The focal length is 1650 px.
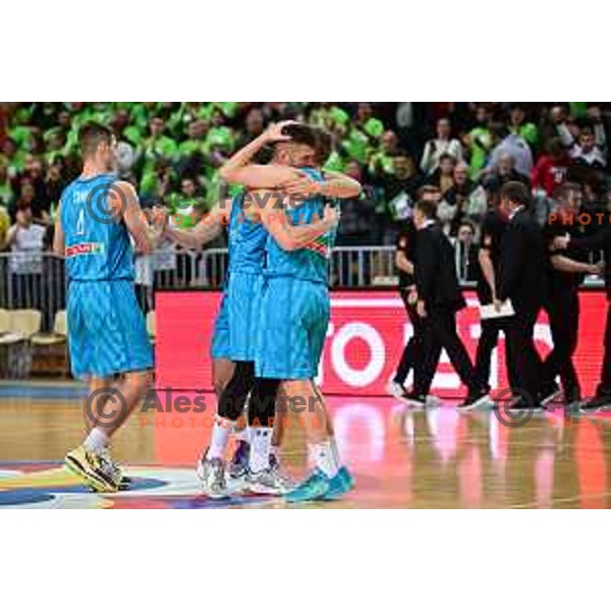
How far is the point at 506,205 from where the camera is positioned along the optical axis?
1528 cm

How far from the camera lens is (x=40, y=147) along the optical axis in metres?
22.9

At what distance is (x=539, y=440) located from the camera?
12.5m

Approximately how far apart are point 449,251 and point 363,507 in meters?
7.63

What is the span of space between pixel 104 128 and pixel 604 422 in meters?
6.23

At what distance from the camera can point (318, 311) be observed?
8.80 meters

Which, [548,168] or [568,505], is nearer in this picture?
[568,505]

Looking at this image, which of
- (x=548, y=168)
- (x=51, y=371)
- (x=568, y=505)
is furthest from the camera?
(x=51, y=371)

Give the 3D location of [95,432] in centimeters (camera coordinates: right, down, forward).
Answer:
(-119, 72, 929)

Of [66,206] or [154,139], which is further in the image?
[154,139]

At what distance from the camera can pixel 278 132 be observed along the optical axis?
8.75 m

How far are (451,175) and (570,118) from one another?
1529 mm

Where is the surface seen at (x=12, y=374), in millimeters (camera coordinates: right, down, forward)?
(-3970, 932, 22312)

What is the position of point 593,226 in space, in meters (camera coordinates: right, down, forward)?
(2.73, -0.75, 15.61)

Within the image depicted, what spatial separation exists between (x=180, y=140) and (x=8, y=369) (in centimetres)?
395

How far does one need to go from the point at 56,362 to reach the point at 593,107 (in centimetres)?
785

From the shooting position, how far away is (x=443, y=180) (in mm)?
18688

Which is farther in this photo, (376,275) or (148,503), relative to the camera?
(376,275)

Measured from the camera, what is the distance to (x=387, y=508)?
8.42 metres

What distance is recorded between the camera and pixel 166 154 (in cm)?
2120

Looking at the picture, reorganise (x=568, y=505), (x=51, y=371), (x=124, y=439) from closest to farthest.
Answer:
(x=568, y=505) → (x=124, y=439) → (x=51, y=371)

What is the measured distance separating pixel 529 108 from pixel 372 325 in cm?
350

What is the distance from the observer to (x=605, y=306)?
16219 mm
